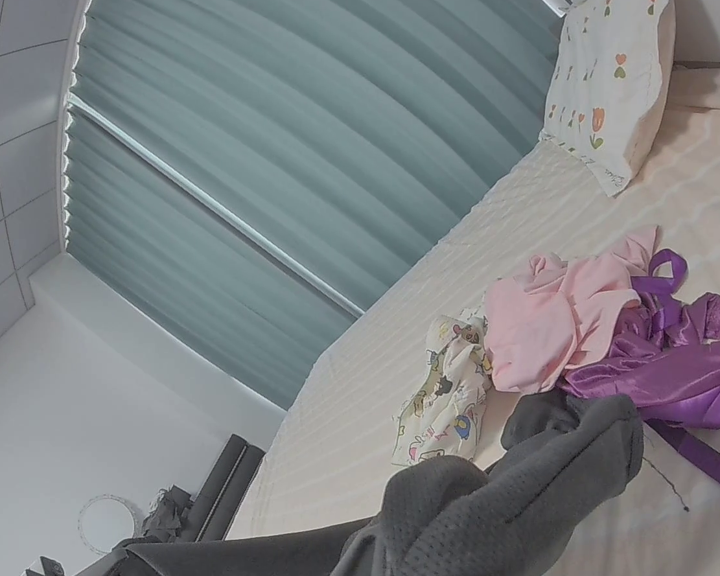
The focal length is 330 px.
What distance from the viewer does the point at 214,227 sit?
6.894 ft

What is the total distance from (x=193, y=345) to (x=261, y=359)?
0.74 m

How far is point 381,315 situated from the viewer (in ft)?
4.44

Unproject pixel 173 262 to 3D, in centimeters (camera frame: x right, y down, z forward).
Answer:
(-139.7, -22.7, 239.4)

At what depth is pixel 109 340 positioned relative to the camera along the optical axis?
2.60 m

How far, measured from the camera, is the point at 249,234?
6.741 ft

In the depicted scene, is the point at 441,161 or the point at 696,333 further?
the point at 441,161

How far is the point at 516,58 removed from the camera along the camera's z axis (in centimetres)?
118.1

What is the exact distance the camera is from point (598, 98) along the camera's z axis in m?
0.51

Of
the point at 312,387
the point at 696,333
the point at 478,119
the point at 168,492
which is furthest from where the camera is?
the point at 168,492

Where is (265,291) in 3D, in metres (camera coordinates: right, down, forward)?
(-0.644, 0.012, 2.278)

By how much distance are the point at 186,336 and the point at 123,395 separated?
0.76m

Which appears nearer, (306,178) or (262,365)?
(306,178)

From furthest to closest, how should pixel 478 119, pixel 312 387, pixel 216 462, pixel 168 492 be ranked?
pixel 216 462 → pixel 168 492 → pixel 312 387 → pixel 478 119

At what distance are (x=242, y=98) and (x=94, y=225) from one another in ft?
6.07

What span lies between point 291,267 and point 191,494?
2096 millimetres

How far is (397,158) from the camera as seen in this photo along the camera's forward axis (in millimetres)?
1564

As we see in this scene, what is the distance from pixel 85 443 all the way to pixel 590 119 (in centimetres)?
353.6

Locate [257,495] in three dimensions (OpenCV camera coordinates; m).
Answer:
(-0.430, 0.807, 1.155)

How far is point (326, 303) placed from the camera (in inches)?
85.43

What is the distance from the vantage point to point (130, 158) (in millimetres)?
1979

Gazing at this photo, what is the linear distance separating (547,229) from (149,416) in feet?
10.29
